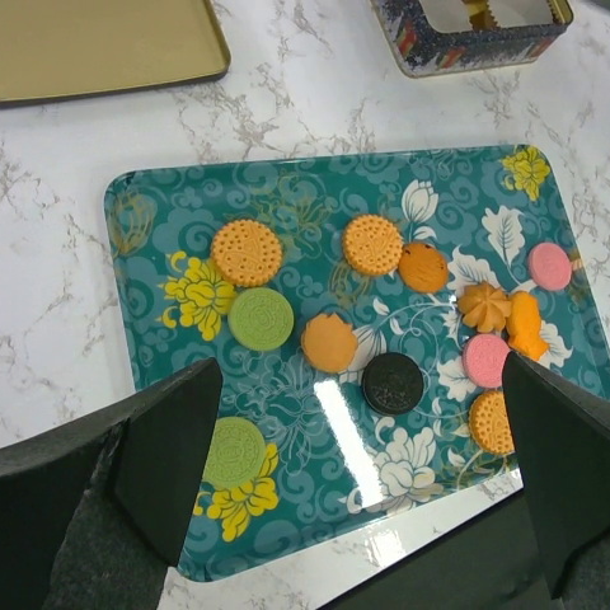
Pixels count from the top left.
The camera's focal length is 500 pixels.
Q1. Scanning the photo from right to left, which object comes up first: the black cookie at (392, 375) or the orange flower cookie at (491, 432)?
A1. the orange flower cookie

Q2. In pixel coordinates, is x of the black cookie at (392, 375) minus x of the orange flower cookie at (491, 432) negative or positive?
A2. negative

